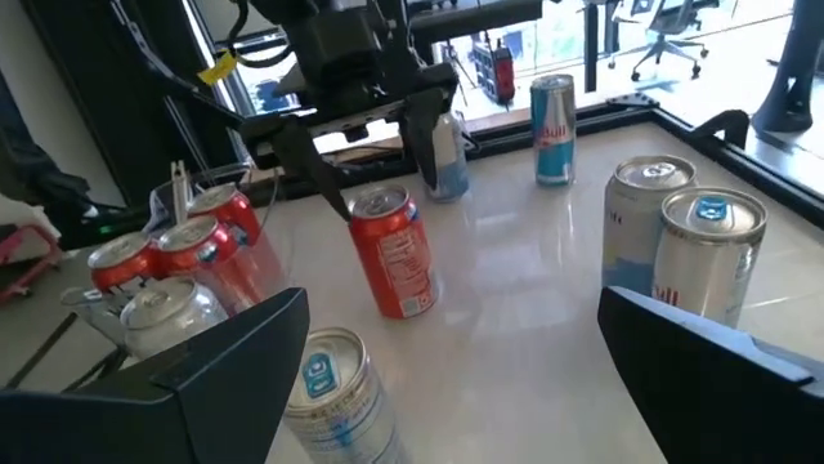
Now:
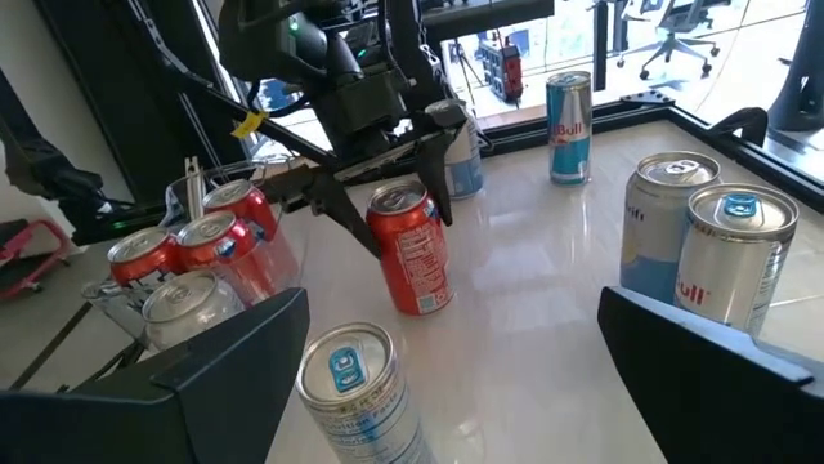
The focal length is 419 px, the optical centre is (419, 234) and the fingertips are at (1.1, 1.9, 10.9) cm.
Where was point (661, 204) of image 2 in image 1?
[637, 207]
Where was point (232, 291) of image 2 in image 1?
[213, 297]
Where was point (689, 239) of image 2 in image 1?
[663, 241]
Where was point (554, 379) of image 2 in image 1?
[540, 381]
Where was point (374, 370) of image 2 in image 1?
[346, 375]
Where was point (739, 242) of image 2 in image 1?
[710, 245]
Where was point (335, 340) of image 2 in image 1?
[309, 346]
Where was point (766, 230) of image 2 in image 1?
[736, 232]
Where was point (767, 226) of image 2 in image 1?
[737, 228]
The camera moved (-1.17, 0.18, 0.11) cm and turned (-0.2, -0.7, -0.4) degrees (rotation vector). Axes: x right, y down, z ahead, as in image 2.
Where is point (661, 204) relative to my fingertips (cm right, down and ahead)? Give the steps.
In image 1: (637, 207)
Lens distortion: small
Without the rotation = (637, 207) rotated by (0.2, 0.7, 0.4) degrees = (644, 207)
Disparity in x = 644 - 661 = -17 px
Pixels from centre = 644 - 419 = 225 px
Depth = (focal length × move right - pixels from centre × move ahead) / disparity = (419 × (-1.17) - 225 × 0.11) / (-17) = (-490.23 - 24.75) / (-17) = -514.98 / (-17) = 30.3 cm
Right of the camera = (x - centre x) × depth / focal length = (661 - 419) × 30.3 / 419 = 17.5 cm
Down from the camera = (y - centre y) × depth / focal length = (204 - 234) × 30.3 / 419 = -2.2 cm
From the fingertips = (right, down, depth) - fingertips = (17.5, -2.2, 30.3) - (1.1, 1.9, 10.9) = (16.4, -4.1, 19.4) cm
Between the fingers? no
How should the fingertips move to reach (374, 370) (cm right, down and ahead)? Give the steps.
In image 1: (346, 375)
Lens distortion: small
Without the rotation = (346, 375) rotated by (0.2, 0.7, 0.4) degrees = (350, 373)
Disparity in x = 350 - 374 = -24 px
Pixels from centre = 350 - 419 = -69 px
Depth = (focal length × move right - pixels from centre × move ahead) / disparity = (419 × (-1.17) - (-69) × 0.11) / (-24) = (-490.23 - (-7.59)) / (-24) = -482.64 / (-24) = 20.1 cm
Right of the camera = (x - centre x) × depth / focal length = (374 - 419) × 20.1 / 419 = -2.2 cm
Down from the camera = (y - centre y) × depth / focal length = (370 - 234) × 20.1 / 419 = 6.5 cm
From the fingertips = (right, down, depth) - fingertips = (-2.2, 6.5, 20.1) - (1.1, 1.9, 10.9) = (-3.3, 4.6, 9.2) cm
Between the fingers? no
